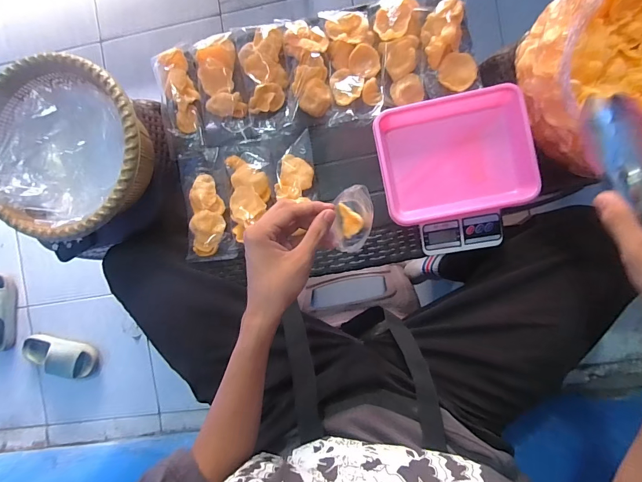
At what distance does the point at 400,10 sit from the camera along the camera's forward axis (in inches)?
22.84

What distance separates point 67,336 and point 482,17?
1674 mm

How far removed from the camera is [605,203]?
0.32 m

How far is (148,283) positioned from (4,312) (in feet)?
2.95

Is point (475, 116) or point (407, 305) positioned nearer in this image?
point (475, 116)

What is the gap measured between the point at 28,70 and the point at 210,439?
0.60m

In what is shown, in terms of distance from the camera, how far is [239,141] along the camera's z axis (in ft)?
2.06

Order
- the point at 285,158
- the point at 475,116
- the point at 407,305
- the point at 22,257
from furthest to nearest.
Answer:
the point at 22,257 > the point at 407,305 > the point at 285,158 > the point at 475,116

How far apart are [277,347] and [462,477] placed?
0.28 m

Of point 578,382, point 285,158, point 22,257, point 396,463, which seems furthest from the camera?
point 22,257

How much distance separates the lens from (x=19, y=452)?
1189 mm

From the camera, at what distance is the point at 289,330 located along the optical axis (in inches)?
20.77

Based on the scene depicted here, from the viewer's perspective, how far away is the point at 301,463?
36.5 cm

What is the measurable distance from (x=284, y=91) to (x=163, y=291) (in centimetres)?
42.5

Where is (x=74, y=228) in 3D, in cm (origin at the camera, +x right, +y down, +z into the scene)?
(-36.9, -1.9, 53.0)

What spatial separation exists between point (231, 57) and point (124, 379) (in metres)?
1.08

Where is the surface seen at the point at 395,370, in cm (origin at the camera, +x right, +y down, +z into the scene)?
(10.0, 17.5, 47.7)

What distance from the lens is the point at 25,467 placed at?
1.06 meters

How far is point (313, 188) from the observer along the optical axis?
0.63 m

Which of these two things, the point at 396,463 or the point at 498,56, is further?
the point at 498,56

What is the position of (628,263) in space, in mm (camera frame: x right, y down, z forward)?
(258, 19, 296)

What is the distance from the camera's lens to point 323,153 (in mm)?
622
